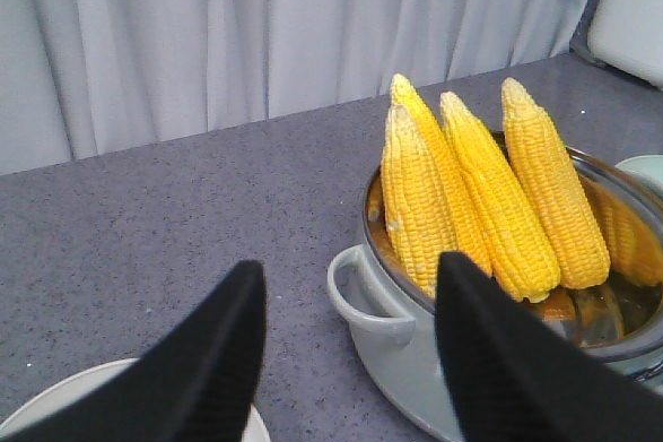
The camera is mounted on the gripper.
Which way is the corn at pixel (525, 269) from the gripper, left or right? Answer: right
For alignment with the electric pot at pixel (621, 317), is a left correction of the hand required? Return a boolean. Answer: false
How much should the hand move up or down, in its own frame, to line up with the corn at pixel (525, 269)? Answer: 17.3 centimeters down
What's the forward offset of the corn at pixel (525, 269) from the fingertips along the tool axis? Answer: 27.1 centimeters
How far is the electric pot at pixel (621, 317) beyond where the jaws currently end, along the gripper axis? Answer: 25.7 centimeters
